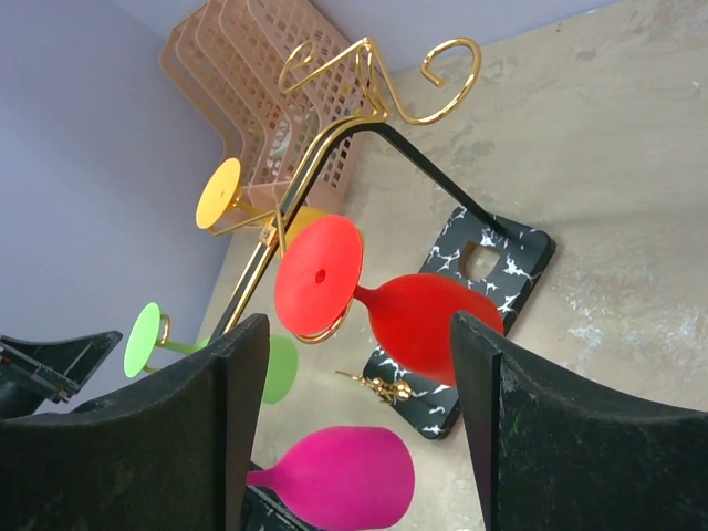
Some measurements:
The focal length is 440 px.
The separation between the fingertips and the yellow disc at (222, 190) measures 32 centimeters.
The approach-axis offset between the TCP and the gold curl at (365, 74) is 25 centimeters.
